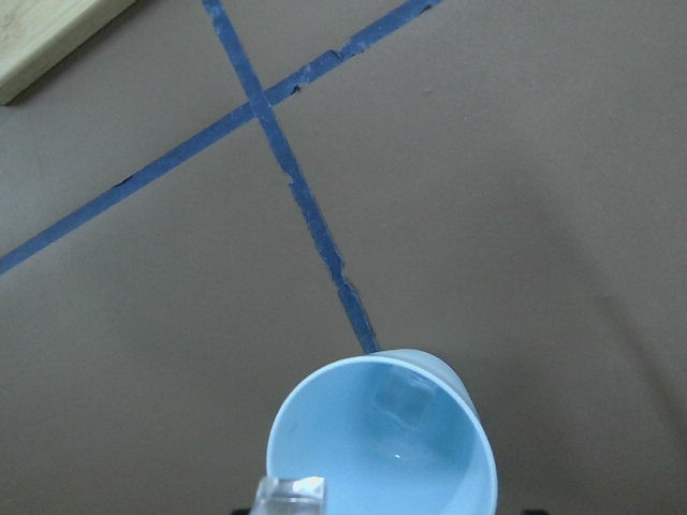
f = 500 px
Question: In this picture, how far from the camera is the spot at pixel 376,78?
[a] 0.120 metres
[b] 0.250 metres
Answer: [b] 0.250 metres

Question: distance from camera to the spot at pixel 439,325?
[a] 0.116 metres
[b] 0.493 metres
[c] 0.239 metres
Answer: [c] 0.239 metres

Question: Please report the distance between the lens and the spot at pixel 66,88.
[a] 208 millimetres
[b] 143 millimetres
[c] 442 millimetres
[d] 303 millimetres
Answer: [d] 303 millimetres

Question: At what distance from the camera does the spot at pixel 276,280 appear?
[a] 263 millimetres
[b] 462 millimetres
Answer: [a] 263 millimetres

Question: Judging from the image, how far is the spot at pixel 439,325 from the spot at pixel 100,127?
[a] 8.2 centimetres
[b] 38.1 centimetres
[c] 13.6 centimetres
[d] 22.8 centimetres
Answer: [d] 22.8 centimetres

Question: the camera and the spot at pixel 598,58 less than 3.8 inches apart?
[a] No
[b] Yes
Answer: [a] No

